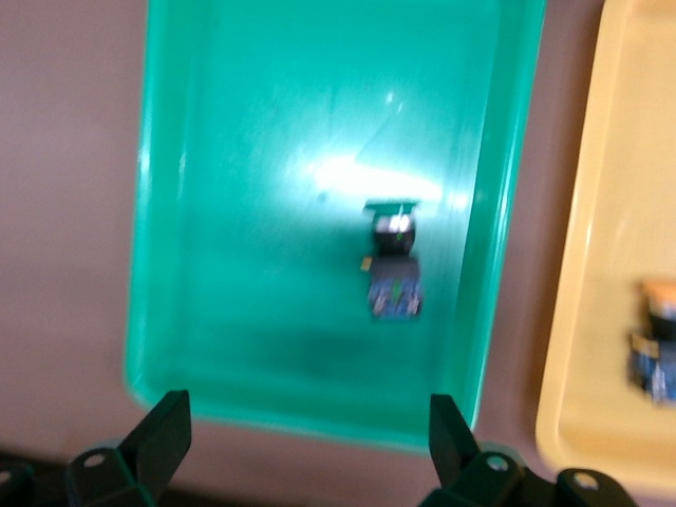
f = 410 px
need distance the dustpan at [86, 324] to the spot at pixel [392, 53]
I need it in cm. I can't spot any dustpan.
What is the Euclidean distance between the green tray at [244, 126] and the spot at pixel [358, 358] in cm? ~18.9cm
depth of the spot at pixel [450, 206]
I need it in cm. ~28.8cm
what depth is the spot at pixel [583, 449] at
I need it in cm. ~28.3cm
